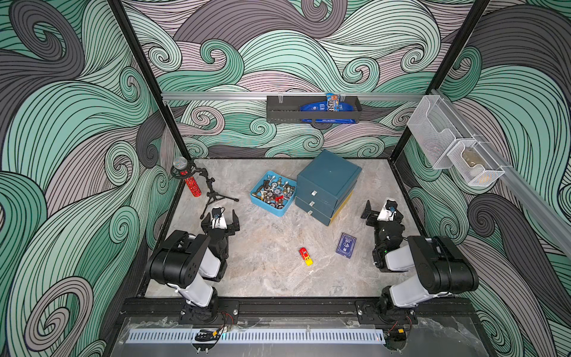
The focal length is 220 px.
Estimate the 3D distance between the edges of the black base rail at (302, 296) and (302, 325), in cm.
8.5
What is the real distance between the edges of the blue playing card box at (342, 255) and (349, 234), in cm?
9.2
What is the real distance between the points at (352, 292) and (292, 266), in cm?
23.9
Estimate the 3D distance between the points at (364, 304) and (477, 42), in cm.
99.3
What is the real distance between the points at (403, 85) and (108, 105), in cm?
114.1
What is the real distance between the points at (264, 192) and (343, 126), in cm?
53.1
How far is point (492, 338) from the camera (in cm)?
69.2
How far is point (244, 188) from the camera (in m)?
1.104
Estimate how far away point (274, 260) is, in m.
0.875
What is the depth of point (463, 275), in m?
0.447
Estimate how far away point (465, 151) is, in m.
0.699
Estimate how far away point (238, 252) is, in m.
0.891
